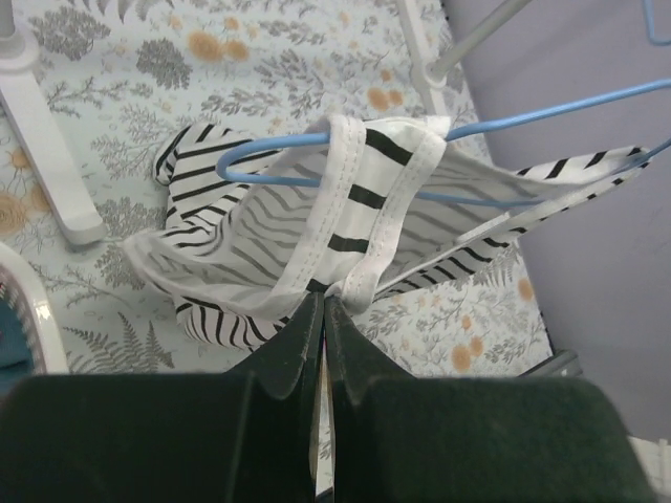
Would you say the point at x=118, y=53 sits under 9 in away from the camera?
Nope
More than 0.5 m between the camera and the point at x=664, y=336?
Yep
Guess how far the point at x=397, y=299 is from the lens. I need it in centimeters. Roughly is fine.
55 cm
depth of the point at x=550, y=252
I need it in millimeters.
743 mm
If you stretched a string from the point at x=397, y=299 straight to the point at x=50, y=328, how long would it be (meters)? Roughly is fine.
0.40 m
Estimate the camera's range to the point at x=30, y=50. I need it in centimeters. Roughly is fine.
36 cm
